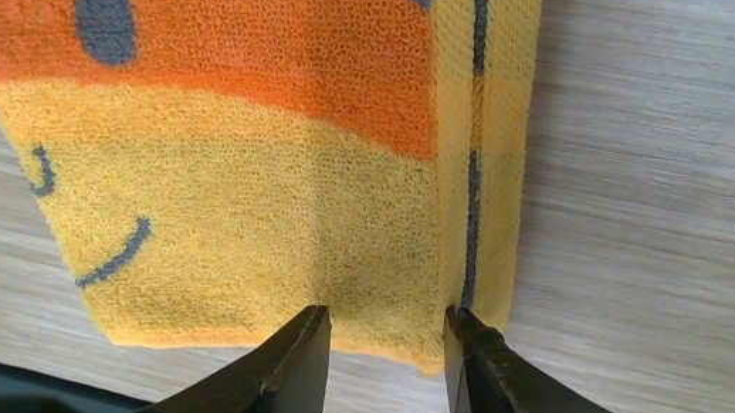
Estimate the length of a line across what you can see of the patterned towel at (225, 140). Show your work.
True size ≈ 12.7 cm
Edge pixels: (10, 140), (522, 140)
Apparent size = 522 - 10 = 512 px
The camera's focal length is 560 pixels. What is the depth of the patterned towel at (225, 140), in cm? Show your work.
Depth = focal length × true size / apparent size = 560 × 12.7 / 512 = 13.9 cm
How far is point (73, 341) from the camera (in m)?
0.21
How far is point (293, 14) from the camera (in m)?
0.11
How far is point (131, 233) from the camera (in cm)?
15.4
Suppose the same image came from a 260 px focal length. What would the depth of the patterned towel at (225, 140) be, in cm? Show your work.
Depth = focal length × true size / apparent size = 260 × 12.7 / 512 = 6.4 cm
